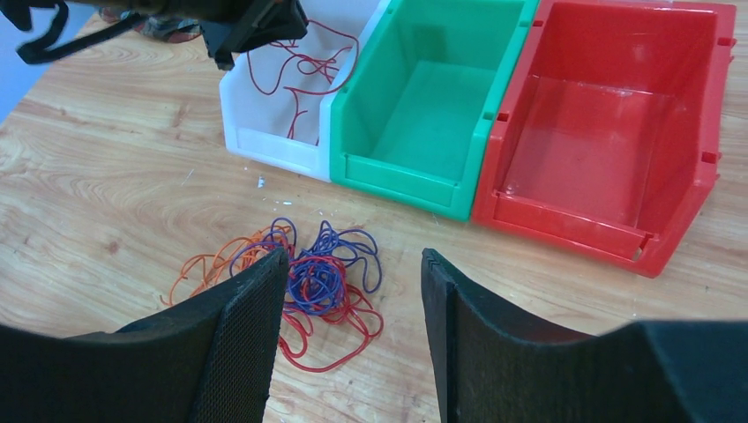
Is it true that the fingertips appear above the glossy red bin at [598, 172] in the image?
no
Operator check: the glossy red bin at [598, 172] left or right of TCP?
right
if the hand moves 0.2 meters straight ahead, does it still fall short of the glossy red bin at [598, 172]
no
